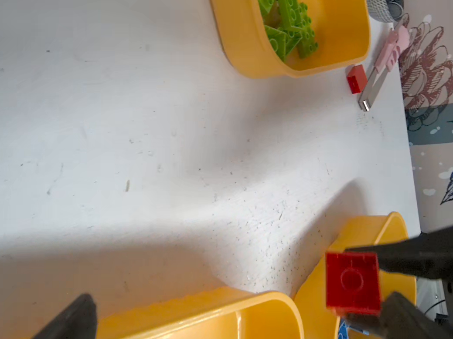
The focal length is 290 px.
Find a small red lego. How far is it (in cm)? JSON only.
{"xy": [355, 296], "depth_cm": 17.8}
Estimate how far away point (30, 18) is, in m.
0.189
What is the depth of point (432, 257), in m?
0.179
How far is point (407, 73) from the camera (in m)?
0.734
